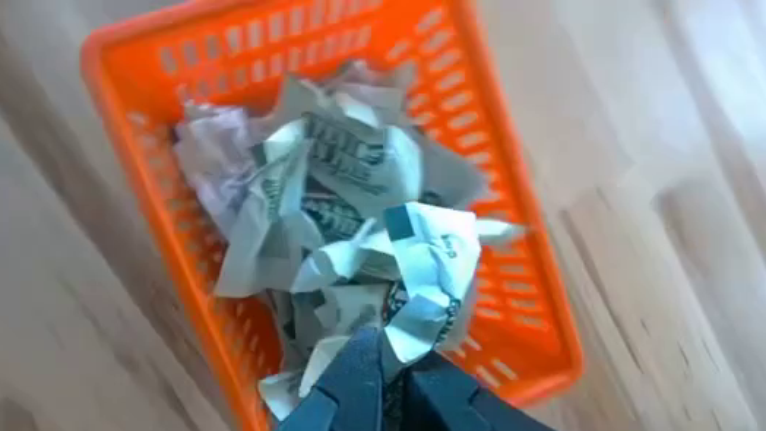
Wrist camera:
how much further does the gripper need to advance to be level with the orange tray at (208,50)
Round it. 7 centimetres
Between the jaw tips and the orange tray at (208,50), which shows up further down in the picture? the jaw tips
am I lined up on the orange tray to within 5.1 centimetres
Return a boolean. false
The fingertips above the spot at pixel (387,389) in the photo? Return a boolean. true
